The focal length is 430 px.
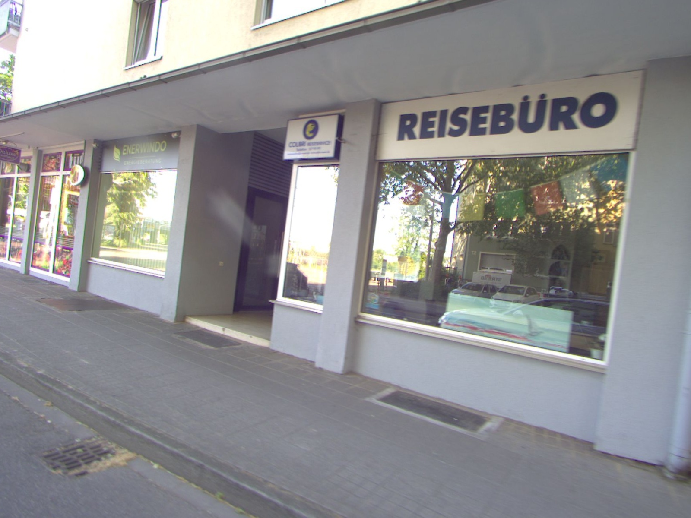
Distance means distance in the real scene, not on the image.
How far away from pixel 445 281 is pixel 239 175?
14.8 ft

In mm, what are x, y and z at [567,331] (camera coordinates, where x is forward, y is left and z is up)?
(4081, -2084, -662)

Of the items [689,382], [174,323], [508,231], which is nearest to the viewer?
[689,382]

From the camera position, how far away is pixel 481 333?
4473 millimetres

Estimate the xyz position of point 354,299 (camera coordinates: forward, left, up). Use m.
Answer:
(5.06, -0.11, -0.47)

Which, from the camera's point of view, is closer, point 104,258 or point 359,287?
point 359,287

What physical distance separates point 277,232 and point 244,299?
65.5 inches

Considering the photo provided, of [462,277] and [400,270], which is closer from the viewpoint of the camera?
[400,270]

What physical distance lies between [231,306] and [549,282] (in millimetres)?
6487

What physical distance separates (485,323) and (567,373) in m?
0.87

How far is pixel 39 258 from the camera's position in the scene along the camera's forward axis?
10356 mm

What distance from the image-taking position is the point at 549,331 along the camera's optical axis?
4.17 meters

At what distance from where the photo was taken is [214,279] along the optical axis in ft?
24.5

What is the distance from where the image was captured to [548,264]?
9.12 meters

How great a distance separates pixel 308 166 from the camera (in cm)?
577

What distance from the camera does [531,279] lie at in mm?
9893

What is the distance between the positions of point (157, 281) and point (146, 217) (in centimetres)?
204

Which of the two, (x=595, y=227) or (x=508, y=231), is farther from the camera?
(x=508, y=231)

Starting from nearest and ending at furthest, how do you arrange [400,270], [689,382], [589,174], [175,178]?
1. [689,382]
2. [589,174]
3. [400,270]
4. [175,178]

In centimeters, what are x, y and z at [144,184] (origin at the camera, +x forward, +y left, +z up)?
(899, 429, 153)

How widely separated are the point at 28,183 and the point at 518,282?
14.7 meters

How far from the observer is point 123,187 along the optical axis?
375 inches

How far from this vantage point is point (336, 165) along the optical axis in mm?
5512
